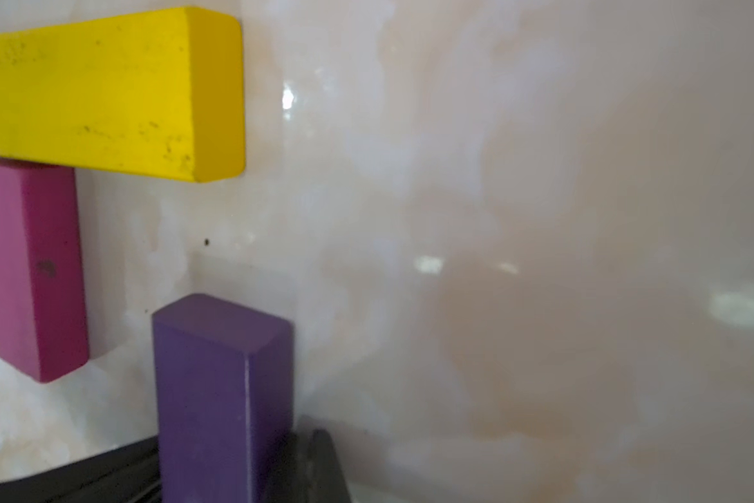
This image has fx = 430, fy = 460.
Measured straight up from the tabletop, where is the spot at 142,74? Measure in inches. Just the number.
0.7

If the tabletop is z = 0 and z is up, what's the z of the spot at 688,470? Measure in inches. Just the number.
0.0

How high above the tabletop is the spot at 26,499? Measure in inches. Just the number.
1.6

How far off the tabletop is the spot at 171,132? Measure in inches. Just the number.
0.7

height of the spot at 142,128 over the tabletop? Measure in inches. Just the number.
0.7

